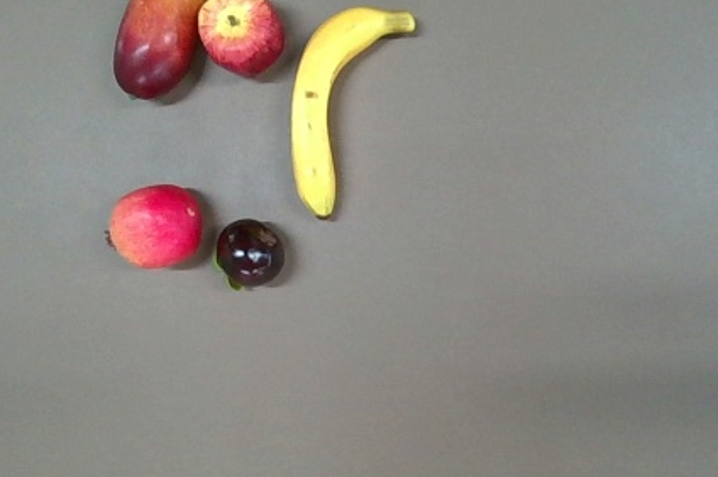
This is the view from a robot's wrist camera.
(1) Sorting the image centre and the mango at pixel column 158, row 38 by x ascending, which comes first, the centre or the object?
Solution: The object
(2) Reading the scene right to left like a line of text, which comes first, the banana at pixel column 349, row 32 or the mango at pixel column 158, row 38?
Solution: The banana
